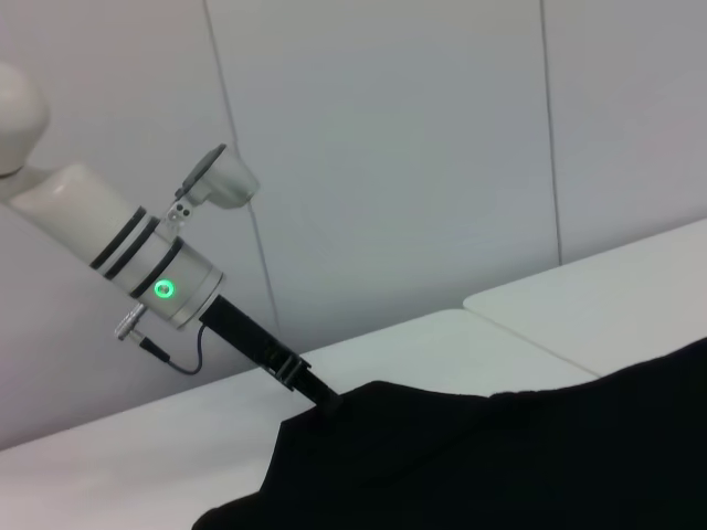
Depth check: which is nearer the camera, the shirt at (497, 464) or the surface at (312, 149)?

shirt at (497, 464)

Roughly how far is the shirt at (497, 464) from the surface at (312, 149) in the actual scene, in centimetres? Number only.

42.7

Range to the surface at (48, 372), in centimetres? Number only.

74.8

